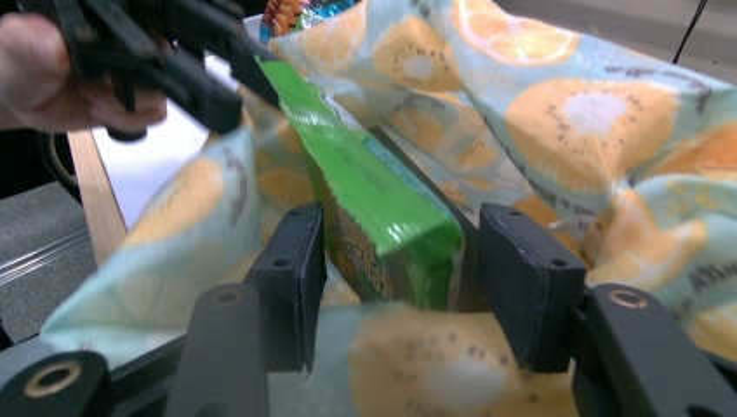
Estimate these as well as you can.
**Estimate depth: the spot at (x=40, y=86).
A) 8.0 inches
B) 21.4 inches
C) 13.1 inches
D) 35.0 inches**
A

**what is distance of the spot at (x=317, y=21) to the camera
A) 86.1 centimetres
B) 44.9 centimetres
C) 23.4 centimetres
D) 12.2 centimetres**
B

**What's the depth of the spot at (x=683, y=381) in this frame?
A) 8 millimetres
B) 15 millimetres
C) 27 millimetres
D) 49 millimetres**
D

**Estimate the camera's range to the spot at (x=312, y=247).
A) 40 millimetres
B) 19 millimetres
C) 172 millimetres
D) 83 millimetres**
D

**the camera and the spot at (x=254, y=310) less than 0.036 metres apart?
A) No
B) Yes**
A

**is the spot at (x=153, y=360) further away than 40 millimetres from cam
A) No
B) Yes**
B

